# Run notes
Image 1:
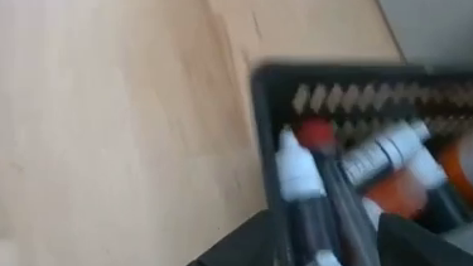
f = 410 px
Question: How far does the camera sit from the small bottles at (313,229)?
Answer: 5.2 inches

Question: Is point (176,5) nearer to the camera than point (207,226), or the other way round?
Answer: point (207,226)

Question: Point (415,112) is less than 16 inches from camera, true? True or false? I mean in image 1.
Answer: true

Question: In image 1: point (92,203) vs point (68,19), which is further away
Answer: point (68,19)

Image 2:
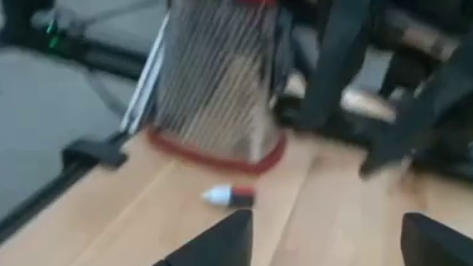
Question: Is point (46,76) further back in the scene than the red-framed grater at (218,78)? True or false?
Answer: true

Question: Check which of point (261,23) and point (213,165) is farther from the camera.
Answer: point (213,165)

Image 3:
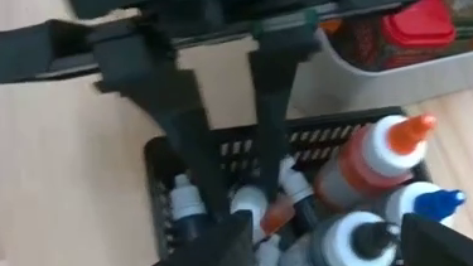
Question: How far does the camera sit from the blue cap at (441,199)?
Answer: 6.2 inches

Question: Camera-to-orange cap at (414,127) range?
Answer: 6.6 inches

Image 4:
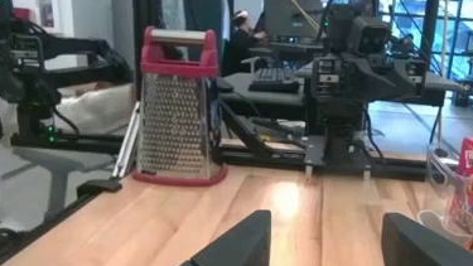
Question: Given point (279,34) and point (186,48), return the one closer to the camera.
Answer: point (186,48)

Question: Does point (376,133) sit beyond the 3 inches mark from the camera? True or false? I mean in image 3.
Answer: true

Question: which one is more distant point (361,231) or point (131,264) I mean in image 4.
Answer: point (361,231)

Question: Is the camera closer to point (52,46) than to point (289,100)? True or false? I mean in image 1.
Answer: false

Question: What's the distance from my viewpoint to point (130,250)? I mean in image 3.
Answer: 9.7 inches

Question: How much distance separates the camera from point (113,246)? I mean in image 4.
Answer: 19.4 inches

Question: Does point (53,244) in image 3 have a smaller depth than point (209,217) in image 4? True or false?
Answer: true

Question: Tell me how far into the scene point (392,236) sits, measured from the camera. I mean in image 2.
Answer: 14.9 inches

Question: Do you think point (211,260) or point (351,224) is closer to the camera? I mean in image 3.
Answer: point (211,260)

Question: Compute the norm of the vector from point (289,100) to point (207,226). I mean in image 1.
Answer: 2.4 inches

